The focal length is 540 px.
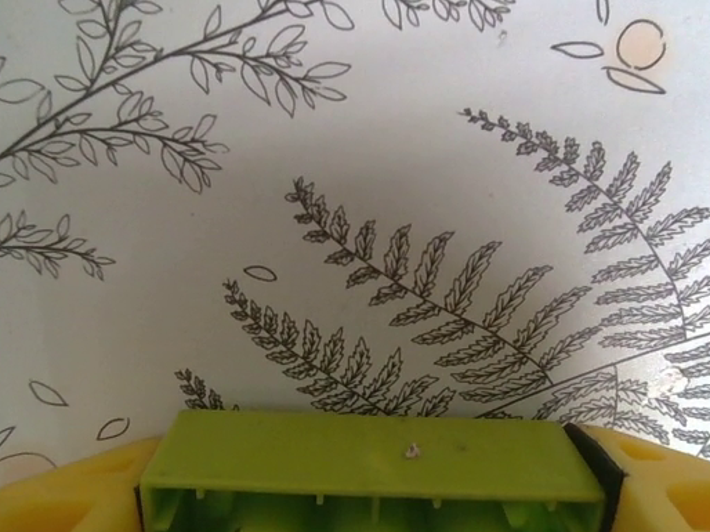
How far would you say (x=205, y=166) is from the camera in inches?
3.25

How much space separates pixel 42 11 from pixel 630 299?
102mm

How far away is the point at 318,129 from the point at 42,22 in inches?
1.65

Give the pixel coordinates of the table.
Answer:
[328,97]

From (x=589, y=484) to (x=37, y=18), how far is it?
4.08 inches

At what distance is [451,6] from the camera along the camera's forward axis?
7.8 cm

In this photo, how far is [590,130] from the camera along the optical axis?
0.273 feet

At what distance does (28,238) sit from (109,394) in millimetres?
29

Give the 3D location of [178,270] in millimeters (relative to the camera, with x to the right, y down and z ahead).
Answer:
(-28, 1, 87)

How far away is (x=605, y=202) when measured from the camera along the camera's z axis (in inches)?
3.40

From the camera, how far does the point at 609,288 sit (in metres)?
0.090

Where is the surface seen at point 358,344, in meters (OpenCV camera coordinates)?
(0.001, 0.013, 0.091)

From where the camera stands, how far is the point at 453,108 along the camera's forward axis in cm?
8.1

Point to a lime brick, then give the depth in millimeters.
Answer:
[355, 473], 78 millimeters

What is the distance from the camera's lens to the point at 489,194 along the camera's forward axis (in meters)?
0.085

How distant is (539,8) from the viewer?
7.8cm
